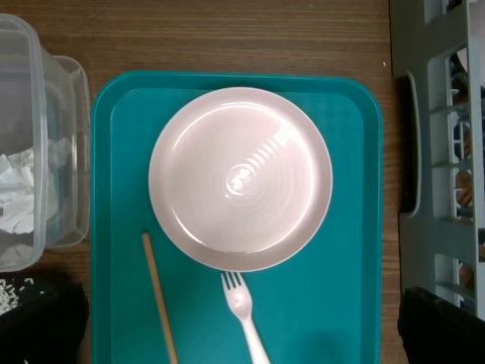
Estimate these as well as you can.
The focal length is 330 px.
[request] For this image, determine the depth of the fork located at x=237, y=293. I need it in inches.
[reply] 13.7 inches
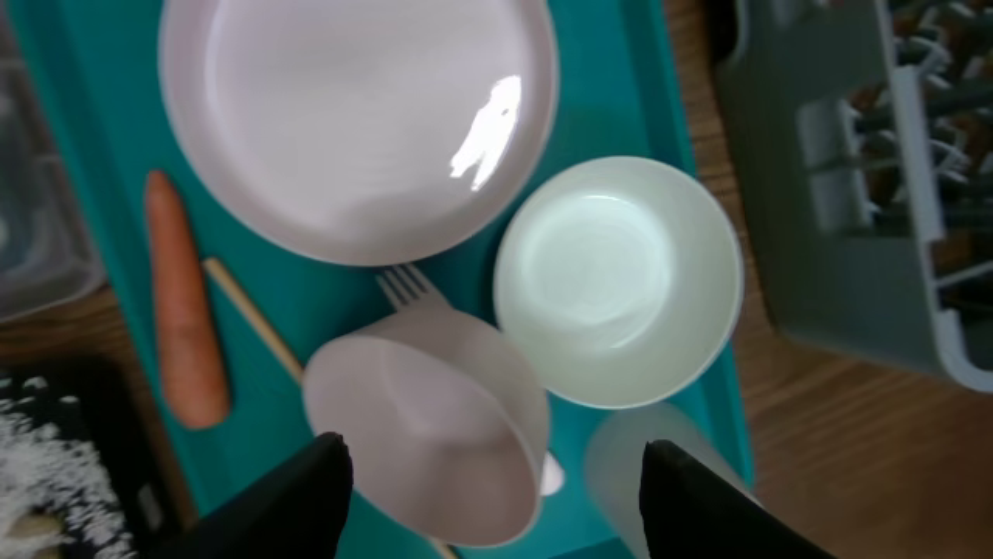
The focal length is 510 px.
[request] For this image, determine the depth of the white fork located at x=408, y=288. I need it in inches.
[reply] 10.7 inches
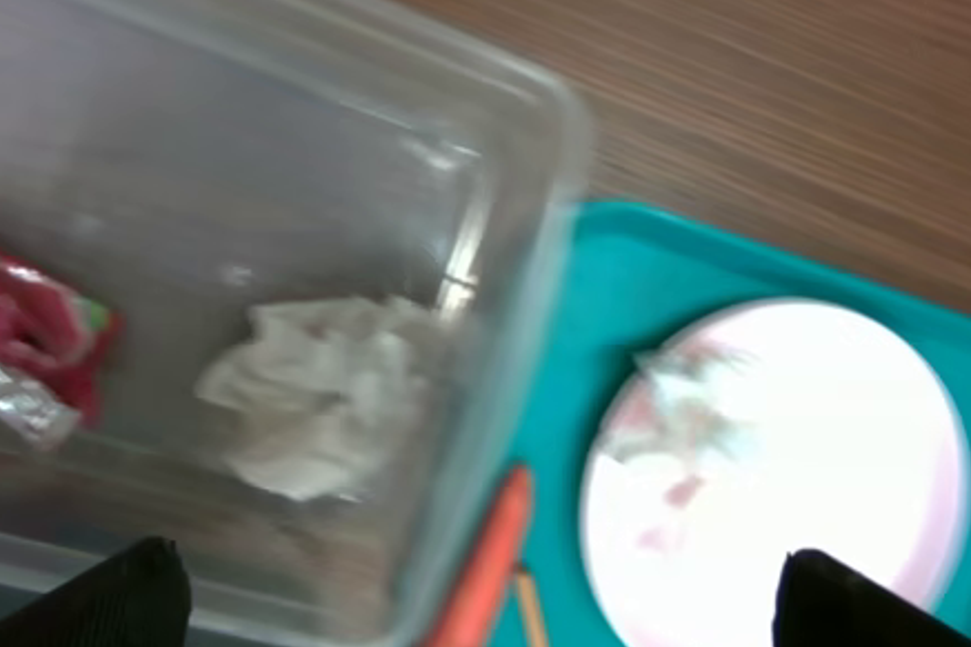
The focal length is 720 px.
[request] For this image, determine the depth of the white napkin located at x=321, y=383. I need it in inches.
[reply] 10.5 inches
